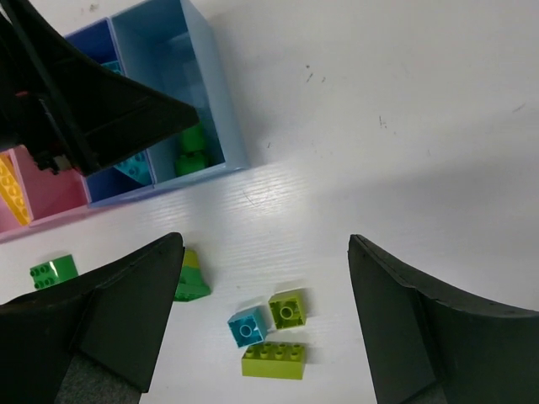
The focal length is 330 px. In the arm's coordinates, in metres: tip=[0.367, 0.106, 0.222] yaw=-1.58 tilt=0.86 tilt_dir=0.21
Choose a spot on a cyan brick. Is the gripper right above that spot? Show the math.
Cyan brick: at (247, 326)
Spot straight below the gripper: (319, 211)
Offset right in the image: about -0.073 m
Offset up in the image: about -0.124 m
Image right, in the arm's axes = (cos(yaw), sin(yaw)) = (cos(-1.58), sin(-1.58)) = (-0.009, -1.000)
Image up, in the arm's axes = (-sin(yaw), cos(yaw)) = (1.000, -0.009)
Move = offset right * image right + offset up * image up = -0.073 * (-0.009, -1.000) + (-0.124) * (1.000, -0.009) = (-0.123, 0.074) m
Target = tip + move = (0.367, 0.106) + (-0.123, 0.074) = (0.244, 0.180) m
Length of the move = sqrt((-0.123)^2 + 0.074^2) = 0.144 m
Lined up (within 0.02 m)? 0.144 >= 0.02, so no
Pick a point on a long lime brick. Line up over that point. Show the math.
Long lime brick: at (274, 360)
Spot straight below the gripper: (319, 211)
Offset right in the image: about -0.041 m
Offset up in the image: about -0.152 m
Image right, in the arm's axes = (cos(yaw), sin(yaw)) = (cos(-1.58), sin(-1.58)) = (-0.009, -1.000)
Image up, in the arm's axes = (-sin(yaw), cos(yaw)) = (1.000, -0.009)
Move = offset right * image right + offset up * image up = -0.041 * (-0.009, -1.000) + (-0.152) * (1.000, -0.009) = (-0.152, 0.042) m
Target = tip + move = (0.367, 0.106) + (-0.152, 0.042) = (0.215, 0.148) m
Length of the move = sqrt((-0.152)^2 + 0.042^2) = 0.158 m
Lined up already (within 0.02 m)? 0.158 >= 0.02, so no
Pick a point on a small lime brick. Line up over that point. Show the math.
Small lime brick: at (288, 309)
Spot straight below the gripper: (319, 211)
Offset right in the image: about -0.030 m
Offset up in the image: about -0.103 m
Image right, in the arm's axes = (cos(yaw), sin(yaw)) = (cos(-1.58), sin(-1.58)) = (-0.009, -1.000)
Image up, in the arm's axes = (-sin(yaw), cos(yaw)) = (1.000, -0.009)
Move = offset right * image right + offset up * image up = -0.030 * (-0.009, -1.000) + (-0.103) * (1.000, -0.009) = (-0.103, 0.031) m
Target = tip + move = (0.367, 0.106) + (-0.103, 0.031) = (0.264, 0.137) m
Length of the move = sqrt((-0.103)^2 + 0.031^2) = 0.108 m
Lined up already (within 0.02 m)? 0.108 >= 0.02, so no
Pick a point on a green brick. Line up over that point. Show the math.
Green brick: at (50, 272)
Spot straight below the gripper: (319, 211)
Offset right in the image: about -0.324 m
Offset up in the image: about -0.080 m
Image right, in the arm's axes = (cos(yaw), sin(yaw)) = (cos(-1.58), sin(-1.58)) = (-0.009, -1.000)
Image up, in the arm's axes = (-sin(yaw), cos(yaw)) = (1.000, -0.009)
Move = offset right * image right + offset up * image up = -0.324 * (-0.009, -1.000) + (-0.080) * (1.000, -0.009) = (-0.077, 0.325) m
Target = tip + move = (0.367, 0.106) + (-0.077, 0.325) = (0.290, 0.431) m
Length of the move = sqrt((-0.077)^2 + 0.325^2) = 0.334 m
Lined up already (within 0.02 m)? 0.334 >= 0.02, so no
